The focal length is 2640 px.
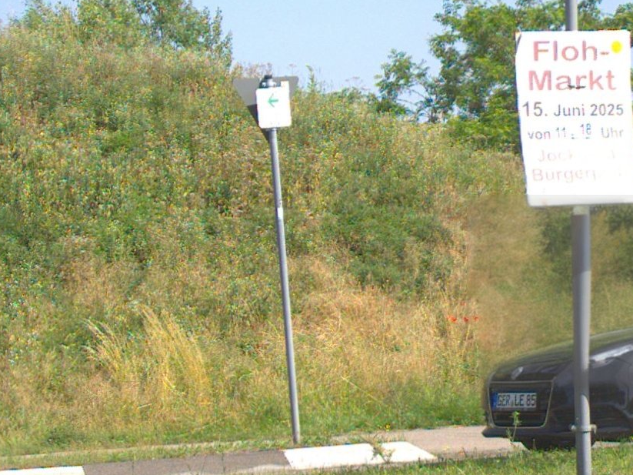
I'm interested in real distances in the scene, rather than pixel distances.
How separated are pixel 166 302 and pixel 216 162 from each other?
9.91ft

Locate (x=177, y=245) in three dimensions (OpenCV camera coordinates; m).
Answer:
(-1.49, 0.08, 28.22)

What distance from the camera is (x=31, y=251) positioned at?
1094 inches

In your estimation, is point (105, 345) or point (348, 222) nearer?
point (105, 345)

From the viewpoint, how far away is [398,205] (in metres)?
30.3

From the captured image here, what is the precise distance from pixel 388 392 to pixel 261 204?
4.57 m

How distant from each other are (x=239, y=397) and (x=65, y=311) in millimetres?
2499

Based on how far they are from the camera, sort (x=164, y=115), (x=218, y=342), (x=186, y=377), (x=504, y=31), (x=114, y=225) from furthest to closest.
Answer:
1. (x=504, y=31)
2. (x=164, y=115)
3. (x=114, y=225)
4. (x=218, y=342)
5. (x=186, y=377)

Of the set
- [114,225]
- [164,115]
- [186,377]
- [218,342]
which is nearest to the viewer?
[186,377]

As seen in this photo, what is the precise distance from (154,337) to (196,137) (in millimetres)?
4510

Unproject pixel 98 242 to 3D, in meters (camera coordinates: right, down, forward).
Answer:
(-2.30, 0.06, 27.82)

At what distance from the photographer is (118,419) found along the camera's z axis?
24.4 metres

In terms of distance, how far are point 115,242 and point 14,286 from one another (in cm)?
125

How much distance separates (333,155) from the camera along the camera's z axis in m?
30.4

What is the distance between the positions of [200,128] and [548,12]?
850 inches

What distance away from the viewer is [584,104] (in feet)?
170

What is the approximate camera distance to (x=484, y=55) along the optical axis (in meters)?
54.4

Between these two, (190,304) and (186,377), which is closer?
(186,377)

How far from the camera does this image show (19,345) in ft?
85.9

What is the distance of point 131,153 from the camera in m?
29.9

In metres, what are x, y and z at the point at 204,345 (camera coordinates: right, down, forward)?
(-1.08, 1.04, 25.51)

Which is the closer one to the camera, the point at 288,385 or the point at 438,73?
the point at 288,385

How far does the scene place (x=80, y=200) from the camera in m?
28.9
